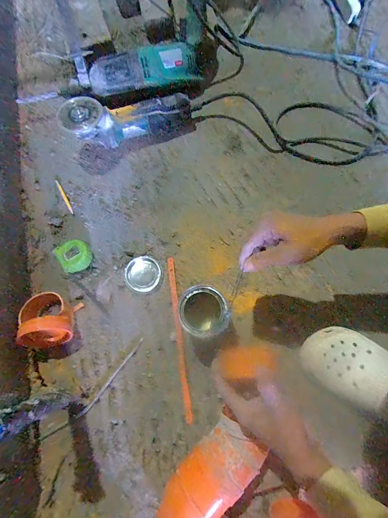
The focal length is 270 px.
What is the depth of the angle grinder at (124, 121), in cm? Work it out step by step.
Edges: (58, 123), (193, 120)
Physical size: about 30.6 cm
Size in pixels = sqrt((193 - 58)^2 + (123 - 120)^2) = 135 px
Distance = focal length * physical size / size in pixels = 270 * 30.6 / 135 = 61.2 cm
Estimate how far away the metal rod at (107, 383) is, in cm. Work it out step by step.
Edges: (143, 340), (79, 417)
Physical size: about 18.8 cm
Size in pixels = sqrt((143 - 79)^2 + (417 - 340)^2) = 100 px
Distance = focal length * physical size / size in pixels = 270 * 18.8 / 100 = 50.8 cm
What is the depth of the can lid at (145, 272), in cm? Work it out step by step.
Edges: (144, 255), (144, 293)
Physical size: about 7.9 cm
Size in pixels = 293 - 255 = 38 px
Distance = focal length * physical size / size in pixels = 270 * 7.9 / 38 = 56.1 cm
